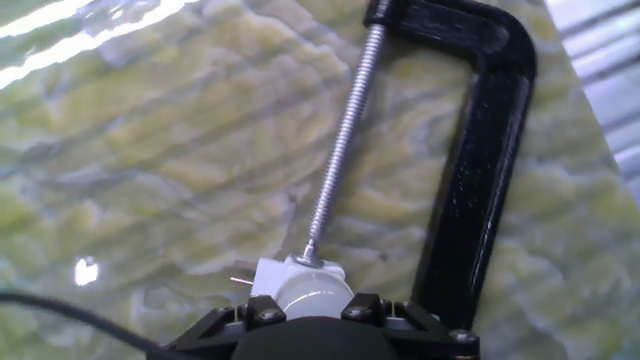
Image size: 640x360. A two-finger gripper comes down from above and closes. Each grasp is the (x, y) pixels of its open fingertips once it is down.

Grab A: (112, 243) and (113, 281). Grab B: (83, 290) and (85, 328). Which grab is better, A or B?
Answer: B

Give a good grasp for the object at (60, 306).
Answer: [[71, 287], [72, 330]]

